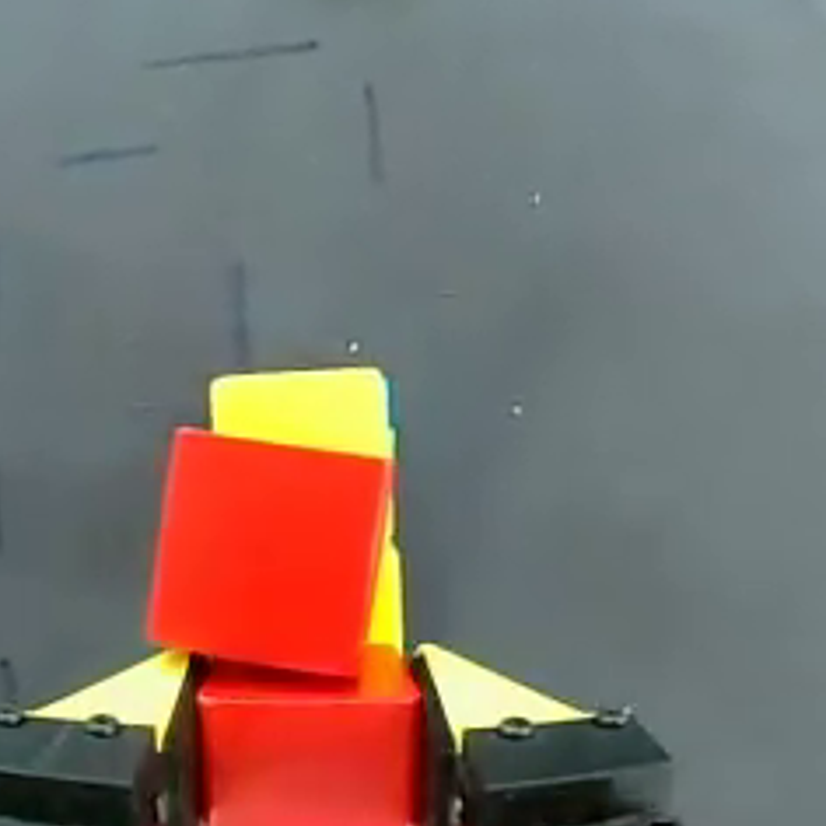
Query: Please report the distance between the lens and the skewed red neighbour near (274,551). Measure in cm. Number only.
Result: 9.6
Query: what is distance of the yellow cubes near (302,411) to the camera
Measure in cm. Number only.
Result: 13.1
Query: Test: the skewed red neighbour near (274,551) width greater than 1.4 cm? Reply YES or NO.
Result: YES
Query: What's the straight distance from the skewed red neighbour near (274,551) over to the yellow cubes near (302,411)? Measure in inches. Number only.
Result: 1.5
